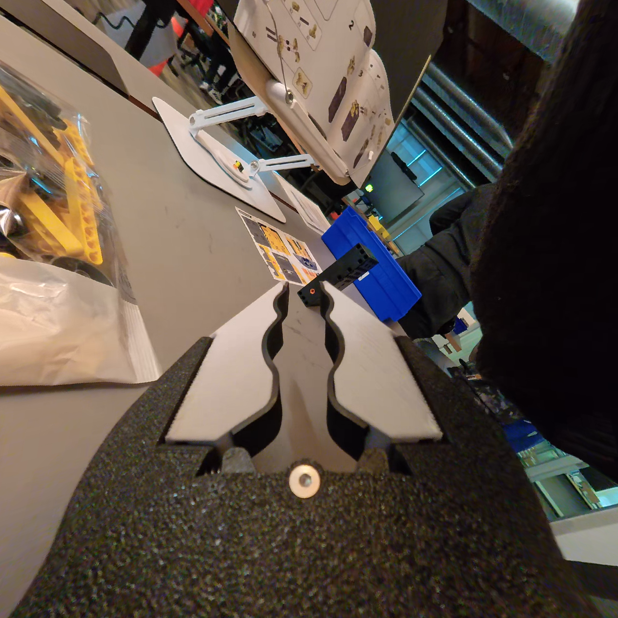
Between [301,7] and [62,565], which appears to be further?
[301,7]

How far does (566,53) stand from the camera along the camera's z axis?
0.210 ft

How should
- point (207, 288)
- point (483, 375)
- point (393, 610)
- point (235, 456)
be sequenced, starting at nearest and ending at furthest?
point (393, 610) → point (235, 456) → point (483, 375) → point (207, 288)

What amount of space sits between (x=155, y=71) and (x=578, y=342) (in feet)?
10.51

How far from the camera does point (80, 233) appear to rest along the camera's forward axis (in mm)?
139

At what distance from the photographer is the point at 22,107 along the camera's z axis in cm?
13.1

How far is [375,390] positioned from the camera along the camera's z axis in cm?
7.5

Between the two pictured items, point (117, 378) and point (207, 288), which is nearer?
point (117, 378)

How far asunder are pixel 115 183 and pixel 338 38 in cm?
28.7

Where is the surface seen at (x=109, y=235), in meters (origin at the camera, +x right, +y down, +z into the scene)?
(-0.119, -0.044, 0.159)

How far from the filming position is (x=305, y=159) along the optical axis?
0.47 meters

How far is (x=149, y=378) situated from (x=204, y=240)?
165 mm

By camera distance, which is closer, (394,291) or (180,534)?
(180,534)

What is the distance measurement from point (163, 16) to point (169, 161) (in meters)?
1.48

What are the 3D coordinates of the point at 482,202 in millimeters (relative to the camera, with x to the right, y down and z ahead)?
(642, -394, 997)

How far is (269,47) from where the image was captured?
10.07 inches

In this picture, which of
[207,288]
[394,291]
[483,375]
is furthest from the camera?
[394,291]

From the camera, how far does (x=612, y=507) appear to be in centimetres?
280.2

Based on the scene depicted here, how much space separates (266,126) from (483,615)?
5.26 meters

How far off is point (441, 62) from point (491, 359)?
656.5 centimetres

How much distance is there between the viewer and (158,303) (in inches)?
6.95

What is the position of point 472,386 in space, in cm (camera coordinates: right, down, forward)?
(89.1, 42.8, 146.1)

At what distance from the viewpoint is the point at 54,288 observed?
11.0 cm
